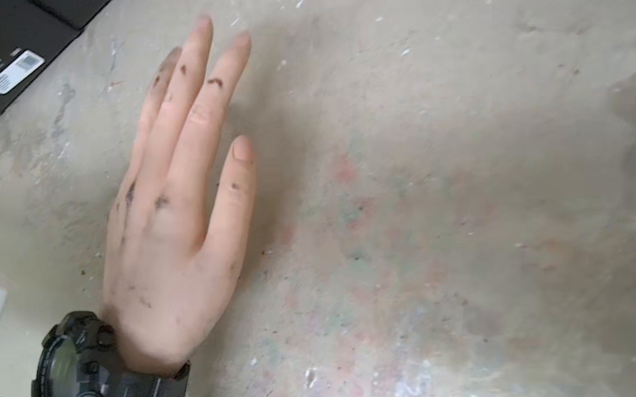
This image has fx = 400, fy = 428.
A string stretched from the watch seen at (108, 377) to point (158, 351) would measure 0.023 meters.
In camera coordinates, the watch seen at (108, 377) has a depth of 0.159 meters.
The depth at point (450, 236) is 0.186 meters.
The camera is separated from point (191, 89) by 0.203 meters.
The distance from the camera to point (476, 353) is 0.169 meters.
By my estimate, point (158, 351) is 0.173 meters from the camera.
